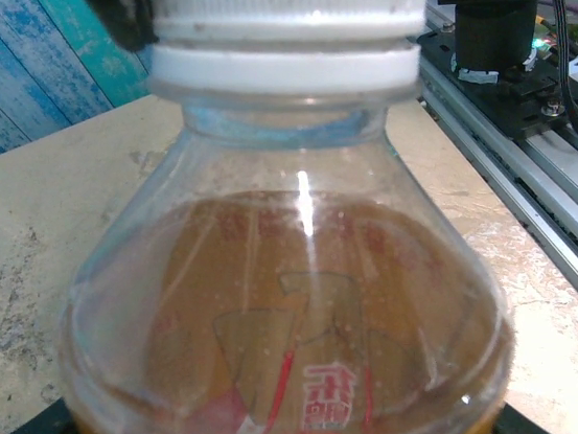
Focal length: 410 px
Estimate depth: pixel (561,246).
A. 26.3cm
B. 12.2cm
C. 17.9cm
A
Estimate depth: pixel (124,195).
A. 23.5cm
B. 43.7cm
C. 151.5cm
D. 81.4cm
B
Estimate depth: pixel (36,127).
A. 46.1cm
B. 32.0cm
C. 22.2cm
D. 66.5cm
D
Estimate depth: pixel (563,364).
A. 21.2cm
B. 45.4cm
A
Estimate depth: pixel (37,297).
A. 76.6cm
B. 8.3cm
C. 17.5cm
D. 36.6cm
D
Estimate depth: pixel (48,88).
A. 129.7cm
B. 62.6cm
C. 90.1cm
B
